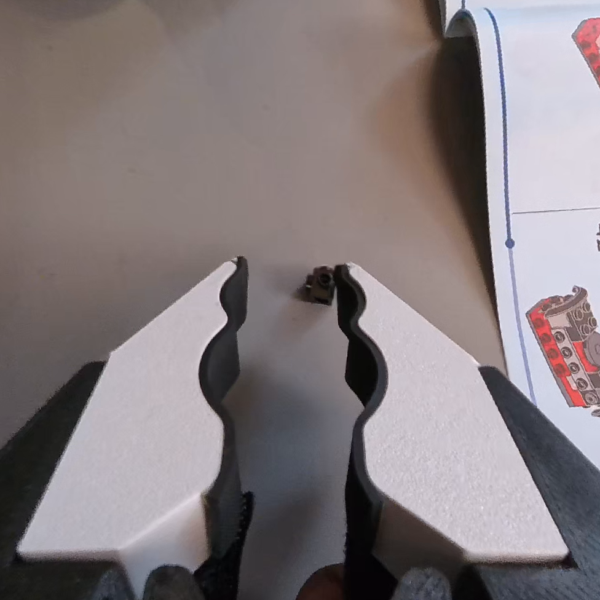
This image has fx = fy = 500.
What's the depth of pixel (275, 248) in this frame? approx. 6.9 in
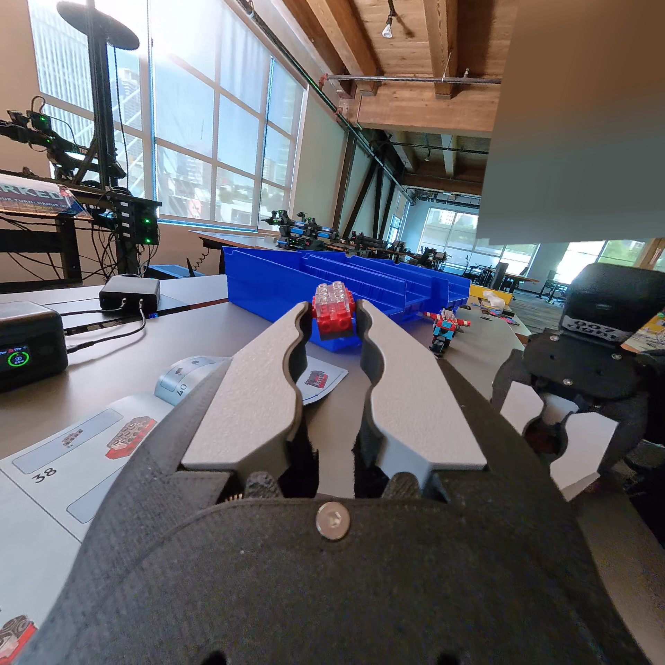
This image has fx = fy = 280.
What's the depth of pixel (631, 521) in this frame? approx. 8.9 in
